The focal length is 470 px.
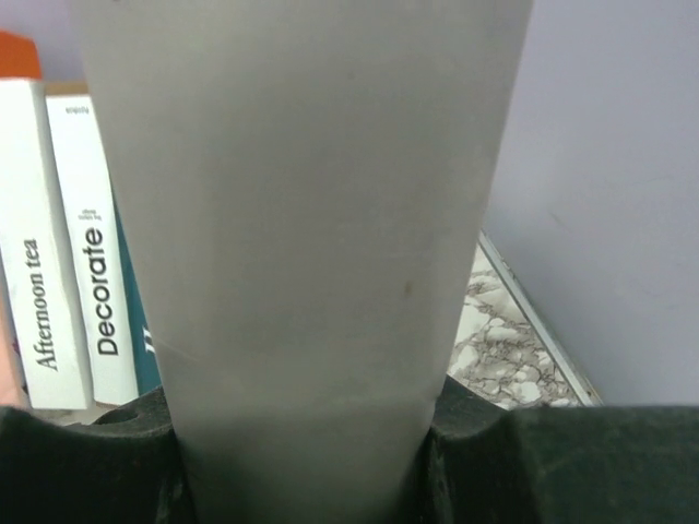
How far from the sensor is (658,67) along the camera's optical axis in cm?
35.8

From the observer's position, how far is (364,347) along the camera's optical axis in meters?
0.07

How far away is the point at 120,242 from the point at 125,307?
4.2cm

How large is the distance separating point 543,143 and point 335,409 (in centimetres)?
49.2

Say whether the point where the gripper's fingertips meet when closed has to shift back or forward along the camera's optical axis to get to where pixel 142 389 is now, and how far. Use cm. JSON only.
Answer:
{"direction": "forward", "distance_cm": 16.7}

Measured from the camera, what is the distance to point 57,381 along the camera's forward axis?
31.8 cm

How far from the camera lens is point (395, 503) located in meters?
0.08

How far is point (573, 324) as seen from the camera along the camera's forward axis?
1.715 ft

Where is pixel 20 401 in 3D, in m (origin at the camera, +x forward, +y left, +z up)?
(0.316, 0.227, -0.096)

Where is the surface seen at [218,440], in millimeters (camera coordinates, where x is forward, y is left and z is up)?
(72, 20, -27)

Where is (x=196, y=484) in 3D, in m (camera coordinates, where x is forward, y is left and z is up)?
(0.067, 0.022, -0.032)

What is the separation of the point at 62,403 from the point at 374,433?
329 millimetres

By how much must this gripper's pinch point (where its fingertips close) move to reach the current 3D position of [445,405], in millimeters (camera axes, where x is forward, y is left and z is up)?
(-69, -26, -5)

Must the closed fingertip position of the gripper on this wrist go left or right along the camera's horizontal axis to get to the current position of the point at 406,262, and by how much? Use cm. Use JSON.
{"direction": "right", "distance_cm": 1.7}

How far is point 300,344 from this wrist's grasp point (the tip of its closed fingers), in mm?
86

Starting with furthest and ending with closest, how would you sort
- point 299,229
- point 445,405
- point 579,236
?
point 579,236 → point 445,405 → point 299,229

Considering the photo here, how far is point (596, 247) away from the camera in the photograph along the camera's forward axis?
0.47 metres

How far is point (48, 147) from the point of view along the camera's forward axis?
0.29m

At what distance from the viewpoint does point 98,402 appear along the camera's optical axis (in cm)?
32.4

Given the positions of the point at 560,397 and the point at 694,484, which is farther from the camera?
the point at 560,397

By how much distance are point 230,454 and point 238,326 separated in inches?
0.95

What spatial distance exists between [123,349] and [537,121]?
43.9 cm

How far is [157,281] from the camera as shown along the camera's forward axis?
62 millimetres

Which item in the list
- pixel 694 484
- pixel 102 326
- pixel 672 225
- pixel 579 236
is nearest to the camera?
pixel 694 484

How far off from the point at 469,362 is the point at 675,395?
185 millimetres

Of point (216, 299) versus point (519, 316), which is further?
point (519, 316)

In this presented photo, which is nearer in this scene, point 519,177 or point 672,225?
point 672,225
